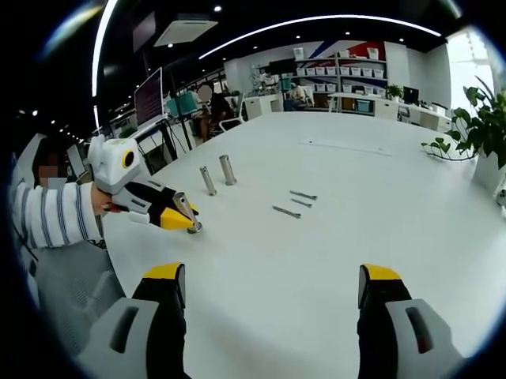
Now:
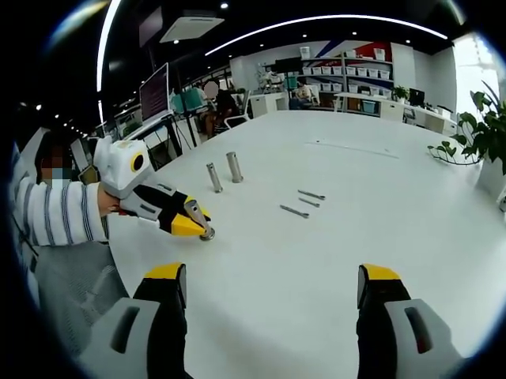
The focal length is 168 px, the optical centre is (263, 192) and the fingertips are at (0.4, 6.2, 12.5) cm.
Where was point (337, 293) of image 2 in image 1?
[332, 292]
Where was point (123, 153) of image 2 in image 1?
[115, 149]
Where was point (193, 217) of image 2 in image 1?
[181, 210]
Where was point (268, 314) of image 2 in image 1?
[262, 313]
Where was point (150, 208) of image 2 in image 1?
[140, 203]
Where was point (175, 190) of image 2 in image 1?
[164, 186]
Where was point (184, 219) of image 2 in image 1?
[173, 212]
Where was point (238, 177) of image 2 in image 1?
[231, 179]
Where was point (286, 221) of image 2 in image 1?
[280, 222]
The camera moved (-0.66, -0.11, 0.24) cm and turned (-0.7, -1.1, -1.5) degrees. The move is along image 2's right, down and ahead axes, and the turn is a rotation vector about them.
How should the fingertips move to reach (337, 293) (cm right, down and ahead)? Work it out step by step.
Same point in image 1: (332, 292)
Lens distortion: too large to triangulate
Depth ≈ 14.1 cm
Right of the camera ≈ 7.8 cm
Down from the camera ≈ 10.6 cm
From the fingertips = (right, down, depth) - fingertips = (7.8, 10.6, 14.1) - (0.4, 6.2, 12.5) = (7.4, 4.4, 1.6) cm
Between the fingers? no
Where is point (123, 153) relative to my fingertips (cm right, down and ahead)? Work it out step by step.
Same point in image 1: (115, 149)
Lens distortion: too large to triangulate
Depth ≈ 14.5 cm
Right of the camera ≈ -16.9 cm
Down from the camera ≈ -4.7 cm
From the fingertips = (right, down, depth) - fingertips = (-16.9, -4.7, 14.5) - (0.4, 6.2, 12.5) = (-17.3, -10.9, 2.0) cm
Between the fingers? no
